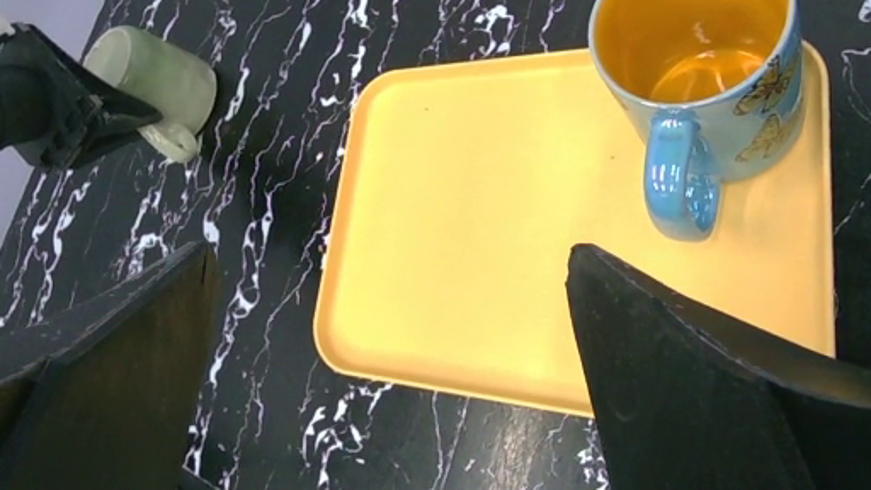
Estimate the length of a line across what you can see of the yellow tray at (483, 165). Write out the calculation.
True size ≈ 30.6 cm
Edges: (330, 238), (830, 226)
Apparent size = √((830 - 330)² + (238 - 226)²) = 500 px
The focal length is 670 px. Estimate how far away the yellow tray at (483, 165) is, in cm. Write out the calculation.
Distance = focal length · true size / apparent size = 670 · 30.6 / 500 = 41.0 cm
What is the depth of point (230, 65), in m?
0.62
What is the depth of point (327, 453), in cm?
44.2
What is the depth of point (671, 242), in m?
0.37
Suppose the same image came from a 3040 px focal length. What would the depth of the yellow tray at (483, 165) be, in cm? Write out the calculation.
Distance = focal length · true size / apparent size = 3040 · 30.6 / 500 = 186.0 cm
